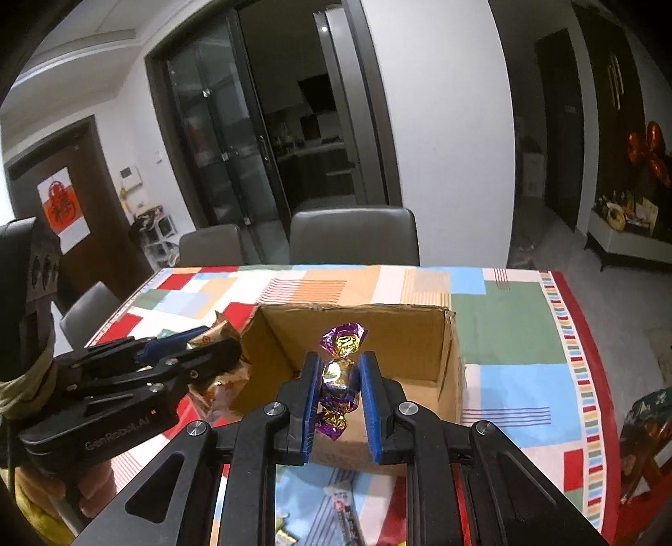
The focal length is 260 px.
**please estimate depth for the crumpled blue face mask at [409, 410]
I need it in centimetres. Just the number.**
Can't see any crumpled blue face mask.

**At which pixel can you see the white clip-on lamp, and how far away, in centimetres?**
Not in view.

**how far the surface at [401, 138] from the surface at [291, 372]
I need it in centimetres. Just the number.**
113.1

